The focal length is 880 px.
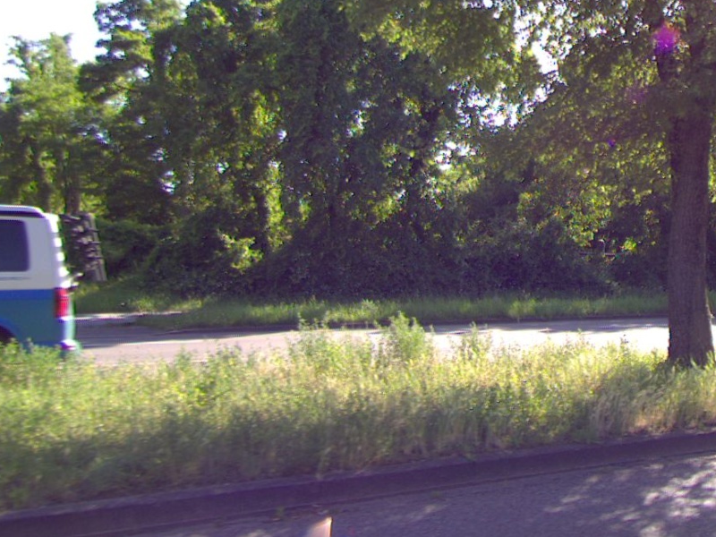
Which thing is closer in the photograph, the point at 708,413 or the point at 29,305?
the point at 708,413

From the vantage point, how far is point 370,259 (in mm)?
29014

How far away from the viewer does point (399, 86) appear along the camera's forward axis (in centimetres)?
2786

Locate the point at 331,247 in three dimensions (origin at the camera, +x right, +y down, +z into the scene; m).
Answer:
(-0.77, -0.65, 28.71)

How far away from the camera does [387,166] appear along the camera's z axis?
96.9 ft

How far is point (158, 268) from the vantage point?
10.9 metres

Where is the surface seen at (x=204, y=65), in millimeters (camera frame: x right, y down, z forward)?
(-4584, -6034, 28518)

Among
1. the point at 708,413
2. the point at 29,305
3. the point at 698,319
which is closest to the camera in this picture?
the point at 708,413

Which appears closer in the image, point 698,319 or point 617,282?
point 698,319

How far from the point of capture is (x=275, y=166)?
28835 mm

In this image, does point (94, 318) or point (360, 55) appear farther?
point (360, 55)

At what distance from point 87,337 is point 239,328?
33.4ft

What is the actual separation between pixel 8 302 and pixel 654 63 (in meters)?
7.21

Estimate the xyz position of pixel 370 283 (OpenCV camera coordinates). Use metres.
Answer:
(0.49, 0.46, 29.11)

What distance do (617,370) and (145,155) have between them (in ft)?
114

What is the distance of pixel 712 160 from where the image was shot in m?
8.96

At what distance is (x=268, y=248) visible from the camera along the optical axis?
30061mm

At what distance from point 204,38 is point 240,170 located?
13.9 feet

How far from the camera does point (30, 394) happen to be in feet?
24.6

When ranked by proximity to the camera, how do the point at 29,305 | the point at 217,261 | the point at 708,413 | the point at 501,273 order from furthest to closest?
the point at 501,273 → the point at 217,261 → the point at 29,305 → the point at 708,413

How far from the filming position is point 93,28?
3739cm

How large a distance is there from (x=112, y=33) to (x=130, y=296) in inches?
1053

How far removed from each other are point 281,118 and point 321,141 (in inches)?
52.8
